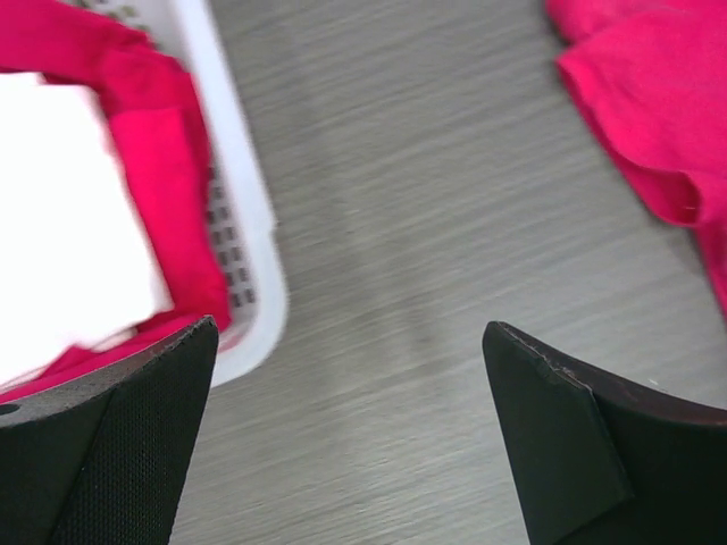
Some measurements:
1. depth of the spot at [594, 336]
29.2 centimetres
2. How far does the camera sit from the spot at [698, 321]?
28.8 centimetres
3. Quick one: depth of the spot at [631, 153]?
29.1 centimetres
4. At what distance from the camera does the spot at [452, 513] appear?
28.7 centimetres
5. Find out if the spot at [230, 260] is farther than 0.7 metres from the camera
No
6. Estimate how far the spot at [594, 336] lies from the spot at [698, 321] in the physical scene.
6.7 centimetres
